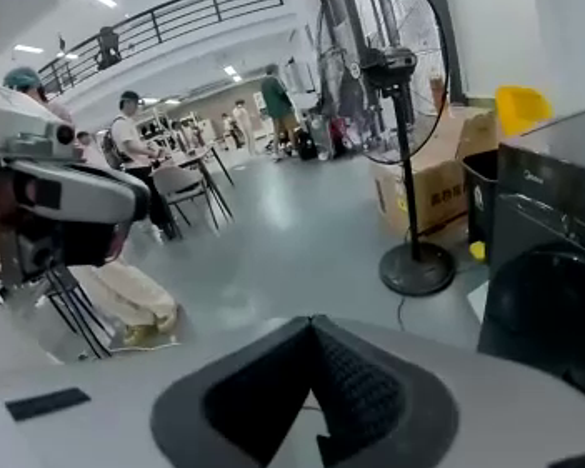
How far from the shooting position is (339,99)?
2903 millimetres

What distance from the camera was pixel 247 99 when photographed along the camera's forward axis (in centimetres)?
522.8

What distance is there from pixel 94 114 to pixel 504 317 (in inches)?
256.26

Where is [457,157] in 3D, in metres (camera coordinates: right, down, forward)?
(0.932, -0.413, 1.211)

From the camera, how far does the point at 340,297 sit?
1.337 m

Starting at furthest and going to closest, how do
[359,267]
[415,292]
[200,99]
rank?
[200,99] → [359,267] → [415,292]

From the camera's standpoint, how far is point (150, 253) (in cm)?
251.4

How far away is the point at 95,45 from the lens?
3.648 meters

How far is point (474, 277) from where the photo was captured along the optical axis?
43.19 inches

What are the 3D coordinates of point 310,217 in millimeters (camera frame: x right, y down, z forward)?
(160, -144, 2200)

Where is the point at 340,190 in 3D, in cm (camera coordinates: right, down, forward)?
(48.5, -43.0, 246.8)

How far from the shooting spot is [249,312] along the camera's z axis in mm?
1450

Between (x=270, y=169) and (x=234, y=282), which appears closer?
(x=234, y=282)

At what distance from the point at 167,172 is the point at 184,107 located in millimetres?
4049

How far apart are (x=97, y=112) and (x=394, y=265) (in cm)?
602.1

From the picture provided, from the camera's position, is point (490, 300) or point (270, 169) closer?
point (490, 300)

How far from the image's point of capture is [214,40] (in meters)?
3.764

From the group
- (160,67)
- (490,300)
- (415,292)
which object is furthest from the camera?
(160,67)

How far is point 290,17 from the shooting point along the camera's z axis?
144.50 inches

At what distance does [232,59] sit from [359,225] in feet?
16.488

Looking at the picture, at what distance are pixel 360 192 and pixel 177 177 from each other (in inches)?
68.59

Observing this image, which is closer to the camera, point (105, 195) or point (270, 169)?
point (105, 195)

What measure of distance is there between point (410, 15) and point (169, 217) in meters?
3.123
